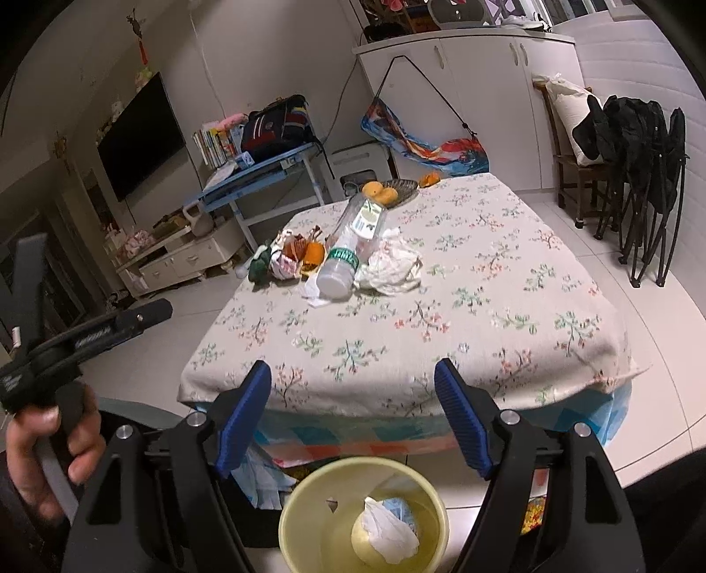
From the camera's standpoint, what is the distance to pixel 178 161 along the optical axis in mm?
1569

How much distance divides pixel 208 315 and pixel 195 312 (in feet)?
0.60

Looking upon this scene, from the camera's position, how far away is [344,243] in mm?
317

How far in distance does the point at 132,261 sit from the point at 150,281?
0.26 m

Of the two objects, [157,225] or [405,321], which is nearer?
[405,321]

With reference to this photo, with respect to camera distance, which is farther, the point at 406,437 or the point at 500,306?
the point at 406,437

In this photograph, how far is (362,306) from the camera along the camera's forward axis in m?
0.29

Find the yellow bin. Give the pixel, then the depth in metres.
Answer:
[309,498], 0.304 metres

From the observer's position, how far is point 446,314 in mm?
240

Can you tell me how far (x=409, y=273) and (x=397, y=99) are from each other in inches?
45.19

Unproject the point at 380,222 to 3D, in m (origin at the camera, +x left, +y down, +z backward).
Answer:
(-0.036, -0.100, -0.356)

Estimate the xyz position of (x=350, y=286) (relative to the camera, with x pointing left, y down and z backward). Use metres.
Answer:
(0.003, -0.011, -0.303)

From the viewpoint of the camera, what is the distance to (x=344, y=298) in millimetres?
316

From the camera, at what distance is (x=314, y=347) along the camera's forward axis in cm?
26.1

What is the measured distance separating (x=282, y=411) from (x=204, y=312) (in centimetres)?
135.9

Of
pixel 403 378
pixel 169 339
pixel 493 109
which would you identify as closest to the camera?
pixel 403 378

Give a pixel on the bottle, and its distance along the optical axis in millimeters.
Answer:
(353, 247), 317 millimeters

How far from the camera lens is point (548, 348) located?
16.9 cm

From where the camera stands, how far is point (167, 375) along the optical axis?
104.0cm
